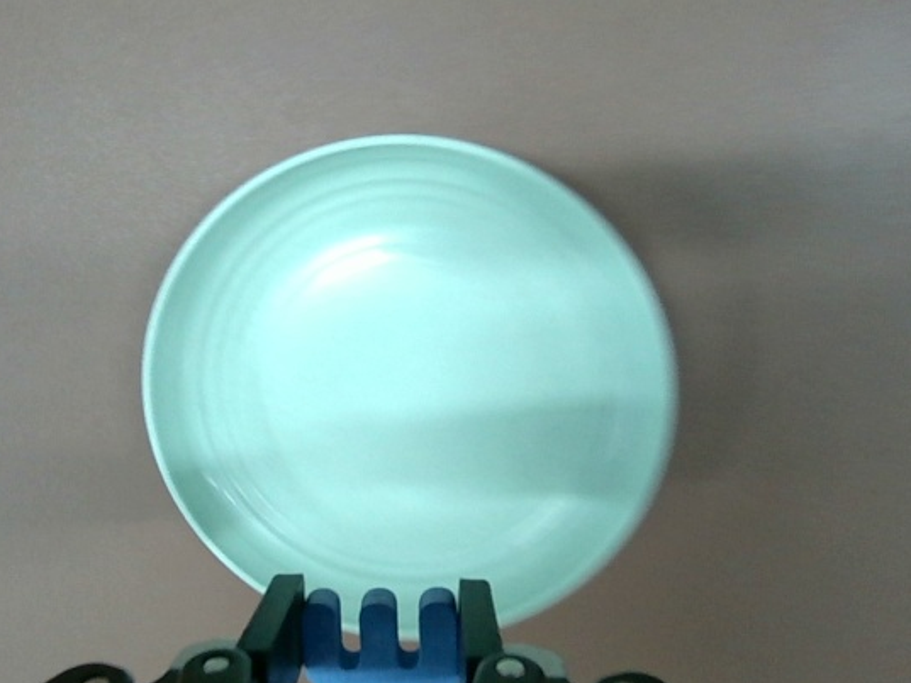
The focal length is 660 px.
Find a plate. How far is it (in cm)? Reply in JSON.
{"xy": [409, 365], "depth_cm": 26.5}
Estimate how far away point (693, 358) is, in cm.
26.2
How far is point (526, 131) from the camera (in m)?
0.242
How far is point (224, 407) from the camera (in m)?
0.270
